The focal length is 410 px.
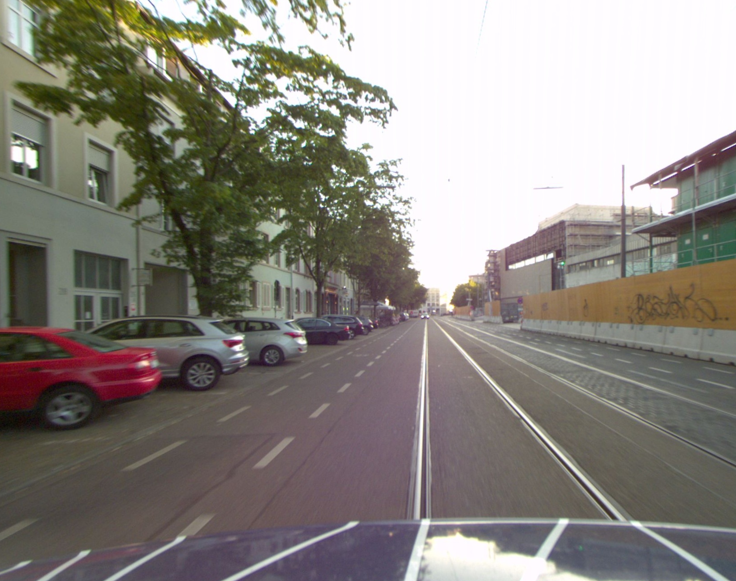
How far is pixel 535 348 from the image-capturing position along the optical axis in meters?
16.7

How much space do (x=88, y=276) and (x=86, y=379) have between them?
1138 centimetres

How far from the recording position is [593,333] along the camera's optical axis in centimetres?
1935

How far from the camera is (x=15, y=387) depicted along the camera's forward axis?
20.0 ft

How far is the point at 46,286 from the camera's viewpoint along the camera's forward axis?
42.1 ft

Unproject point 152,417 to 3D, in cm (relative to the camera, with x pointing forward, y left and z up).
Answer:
(748, 359, -221)

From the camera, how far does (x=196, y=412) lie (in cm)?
783

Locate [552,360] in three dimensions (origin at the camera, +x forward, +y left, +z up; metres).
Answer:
(12.62, -6.18, -2.32)

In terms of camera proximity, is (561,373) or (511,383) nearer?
(511,383)

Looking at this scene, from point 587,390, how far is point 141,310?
15336mm

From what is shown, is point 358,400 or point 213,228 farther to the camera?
point 213,228

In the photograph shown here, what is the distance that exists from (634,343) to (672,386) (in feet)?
27.6

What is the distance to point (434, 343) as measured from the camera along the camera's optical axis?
20121 mm

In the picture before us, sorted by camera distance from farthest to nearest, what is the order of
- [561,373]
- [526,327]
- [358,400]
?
[526,327], [561,373], [358,400]

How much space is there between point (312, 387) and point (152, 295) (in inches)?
505

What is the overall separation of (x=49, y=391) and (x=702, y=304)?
1561cm

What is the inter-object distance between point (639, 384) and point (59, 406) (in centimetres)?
1045

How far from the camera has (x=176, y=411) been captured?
7.85 metres

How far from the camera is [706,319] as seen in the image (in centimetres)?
1115

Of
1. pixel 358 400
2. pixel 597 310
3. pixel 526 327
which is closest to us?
pixel 358 400

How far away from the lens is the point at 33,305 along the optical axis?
12.9m

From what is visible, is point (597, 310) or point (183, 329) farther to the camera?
point (597, 310)

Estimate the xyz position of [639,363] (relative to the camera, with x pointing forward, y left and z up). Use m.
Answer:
(11.63, -8.64, -2.28)
